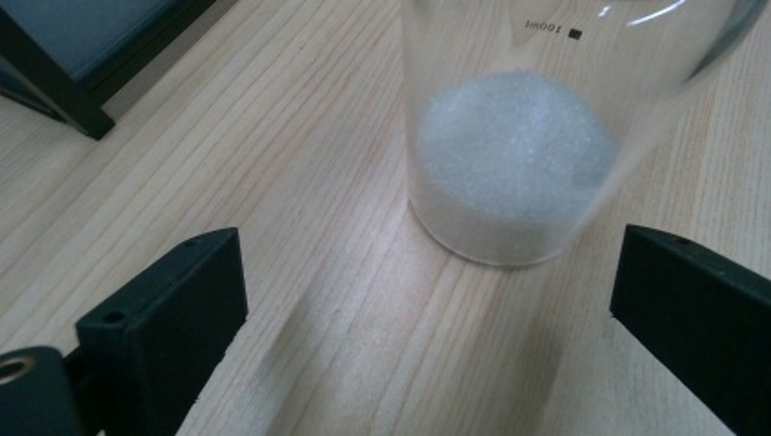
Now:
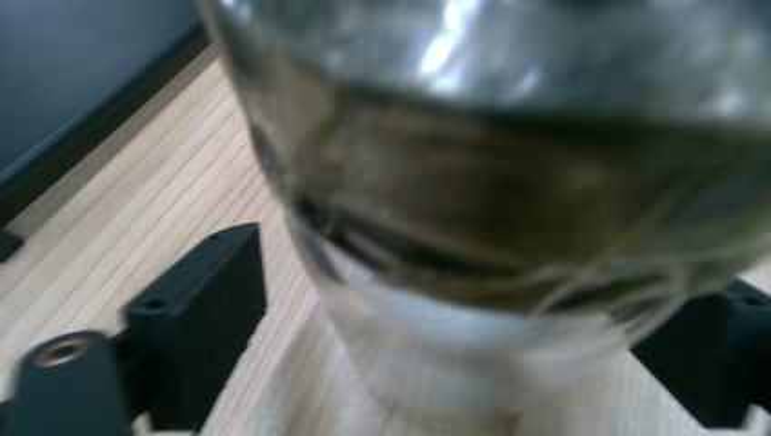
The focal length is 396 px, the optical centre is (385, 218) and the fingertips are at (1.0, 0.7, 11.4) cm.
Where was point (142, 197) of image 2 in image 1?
[215, 87]
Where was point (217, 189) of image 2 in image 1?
[282, 81]
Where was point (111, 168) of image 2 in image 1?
[185, 62]
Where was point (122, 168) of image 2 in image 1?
[194, 63]
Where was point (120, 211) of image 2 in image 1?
[196, 99]
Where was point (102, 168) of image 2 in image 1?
[176, 63]
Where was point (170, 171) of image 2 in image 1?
[238, 65]
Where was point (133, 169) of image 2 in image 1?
[204, 64]
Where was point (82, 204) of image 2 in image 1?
[162, 93]
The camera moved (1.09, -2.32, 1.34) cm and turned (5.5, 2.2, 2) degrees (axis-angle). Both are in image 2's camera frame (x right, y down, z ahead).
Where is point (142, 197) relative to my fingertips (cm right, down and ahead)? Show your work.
In image 1: (215, 87)
Lens distortion: small
Without the rotation = (215, 87) rotated by (-5.5, -2.2, -2) degrees = (198, 132)
Shift in y = 132 - 197 = -65 px
Pixels from centre = 132 - 218 = -86 px
Depth = (focal length * move down - pixels from centre * move ahead) / shift = (396 * (-2.32) - (-86) * 1.34) / (-65) = (-918.72 - (-115.24)) / (-65) = -803.48 / (-65) = 12.4 cm
Right of the camera = (x - centre x) * depth / focal length = (142 - 385) * 12.4 / 396 = -7.6 cm
Down from the camera = (y - centre y) * depth / focal length = (197 - 218) * 12.4 / 396 = -0.7 cm
Offset = (right, down, depth) - fingertips = (-7.6, -0.7, 12.4) - (1.0, 0.7, 11.4) = (-8.6, -1.4, 1.0) cm
Would closing now pinch that exact spot? no
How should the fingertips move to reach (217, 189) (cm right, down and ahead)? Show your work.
In image 1: (282, 81)
Lens distortion: small
Without the rotation = (282, 81) rotated by (-5.5, -2.2, -2) degrees = (265, 125)
Shift in y = 125 - 189 = -64 px
Pixels from centre = 125 - 218 = -93 px
Depth = (focal length * move down - pixels from centre * move ahead) / shift = (396 * (-2.32) - (-93) * 1.34) / (-64) = (-918.72 - (-124.62)) / (-64) = -794.1 / (-64) = 12.4 cm
Right of the camera = (x - centre x) * depth / focal length = (217 - 385) * 12.4 / 396 = -5.3 cm
Down from the camera = (y - centre y) * depth / focal length = (189 - 218) * 12.4 / 396 = -0.9 cm
Offset = (right, down, depth) - fingertips = (-5.3, -0.9, 12.4) - (1.0, 0.7, 11.4) = (-6.3, -1.6, 1.0) cm
Would closing now pinch that exact spot? no
